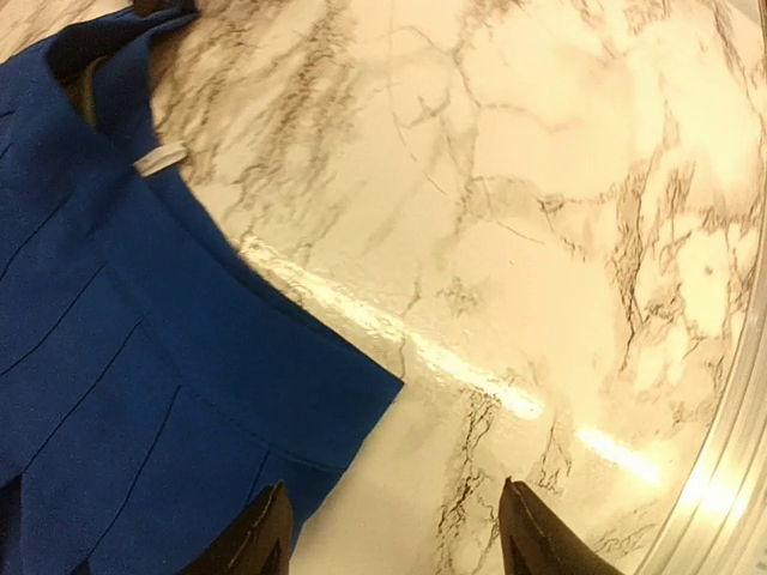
Q: Left or right: which way must the jaws travel to line up with the blue cloth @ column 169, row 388? Format: JSON
A: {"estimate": "left"}
